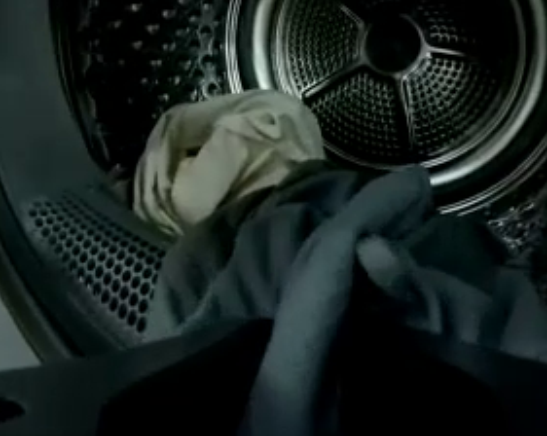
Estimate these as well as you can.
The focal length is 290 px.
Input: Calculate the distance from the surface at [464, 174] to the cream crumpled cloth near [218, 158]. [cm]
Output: 39.3 cm
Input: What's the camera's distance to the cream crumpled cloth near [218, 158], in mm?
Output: 222 mm
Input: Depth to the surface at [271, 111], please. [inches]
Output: 9.1 in
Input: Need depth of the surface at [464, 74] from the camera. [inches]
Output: 14.3 in
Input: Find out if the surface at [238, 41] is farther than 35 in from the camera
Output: no
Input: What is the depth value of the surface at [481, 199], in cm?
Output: 39.9 cm
